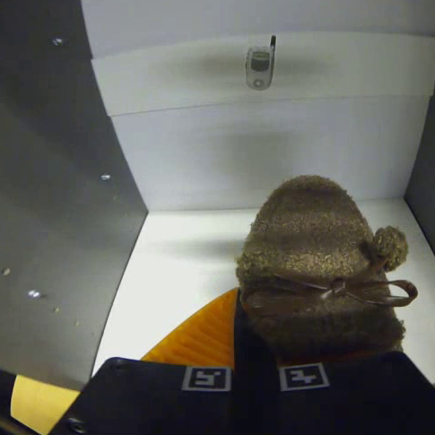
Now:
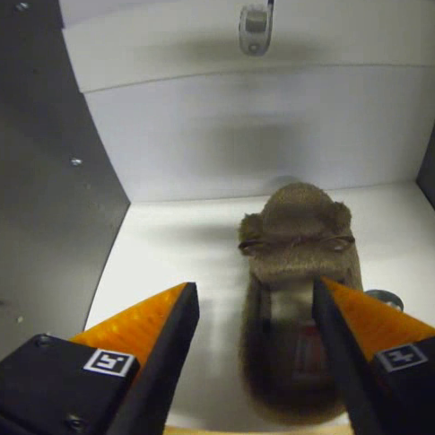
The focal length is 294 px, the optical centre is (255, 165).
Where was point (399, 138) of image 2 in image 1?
[387, 159]
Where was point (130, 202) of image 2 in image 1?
[148, 211]
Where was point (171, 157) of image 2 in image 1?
[187, 173]
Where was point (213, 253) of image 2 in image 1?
[223, 255]
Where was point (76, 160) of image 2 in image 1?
[106, 176]
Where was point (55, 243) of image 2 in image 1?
[87, 246]
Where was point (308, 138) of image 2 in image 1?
[306, 159]
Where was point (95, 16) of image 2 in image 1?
[123, 50]
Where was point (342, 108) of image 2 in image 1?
[335, 134]
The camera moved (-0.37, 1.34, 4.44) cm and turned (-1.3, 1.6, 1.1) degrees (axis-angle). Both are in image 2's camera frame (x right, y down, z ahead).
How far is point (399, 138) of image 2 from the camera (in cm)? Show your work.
In image 1: (387, 159)
Lens distortion: too large to triangulate
Depth ≈ 27.5 cm
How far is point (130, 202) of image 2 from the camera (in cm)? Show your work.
In image 1: (148, 211)
Lens distortion: too large to triangulate
Depth ≈ 32.4 cm
